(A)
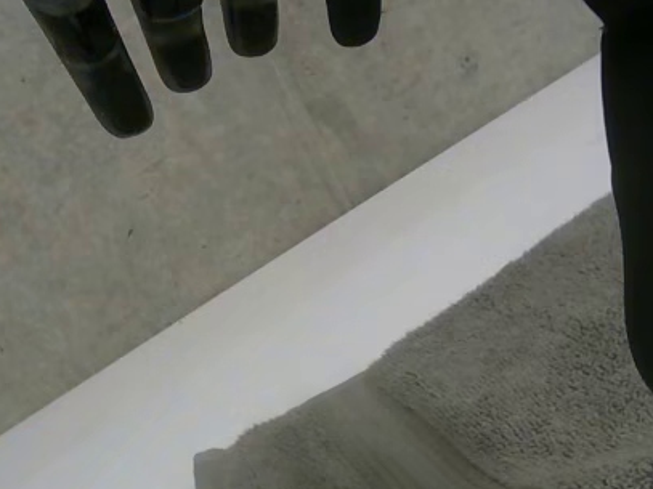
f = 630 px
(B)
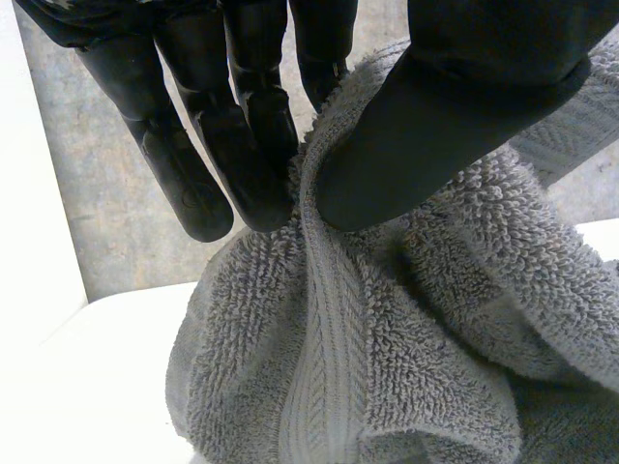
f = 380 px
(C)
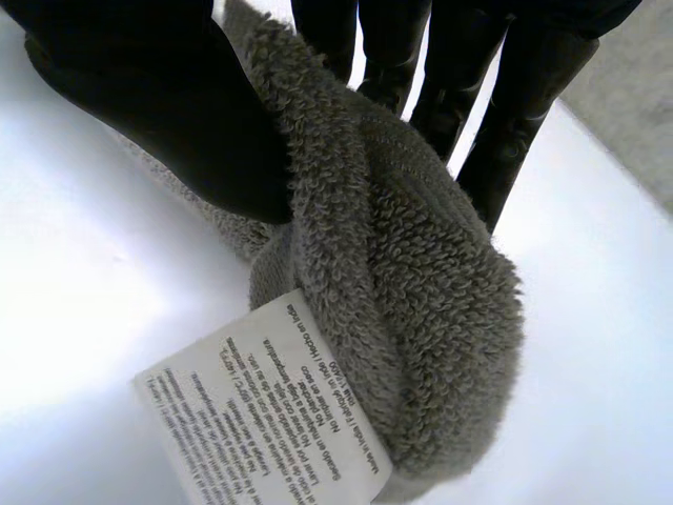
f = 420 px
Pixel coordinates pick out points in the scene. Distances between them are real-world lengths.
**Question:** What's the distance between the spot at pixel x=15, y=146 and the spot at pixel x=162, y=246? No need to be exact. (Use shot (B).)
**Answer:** roughly 244 mm

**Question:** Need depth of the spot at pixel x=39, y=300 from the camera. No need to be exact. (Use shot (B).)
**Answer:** roughly 524 mm

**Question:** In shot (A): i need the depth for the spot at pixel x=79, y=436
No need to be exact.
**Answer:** roughly 514 mm

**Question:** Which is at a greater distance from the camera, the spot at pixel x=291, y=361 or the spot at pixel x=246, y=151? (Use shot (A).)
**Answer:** the spot at pixel x=246, y=151

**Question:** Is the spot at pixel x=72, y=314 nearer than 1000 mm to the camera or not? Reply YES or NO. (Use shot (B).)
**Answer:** YES

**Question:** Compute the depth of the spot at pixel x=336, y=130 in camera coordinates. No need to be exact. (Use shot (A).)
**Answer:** roughly 691 mm

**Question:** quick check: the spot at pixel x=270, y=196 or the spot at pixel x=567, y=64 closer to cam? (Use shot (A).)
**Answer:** the spot at pixel x=270, y=196

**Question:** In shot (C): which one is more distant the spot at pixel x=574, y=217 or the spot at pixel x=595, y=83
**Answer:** the spot at pixel x=595, y=83

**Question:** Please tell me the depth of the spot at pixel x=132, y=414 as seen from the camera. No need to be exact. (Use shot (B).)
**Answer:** roughly 357 mm

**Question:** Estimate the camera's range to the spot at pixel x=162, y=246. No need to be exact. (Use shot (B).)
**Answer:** roughly 645 mm

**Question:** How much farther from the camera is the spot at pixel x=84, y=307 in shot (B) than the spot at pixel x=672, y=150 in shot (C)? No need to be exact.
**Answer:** 89 mm

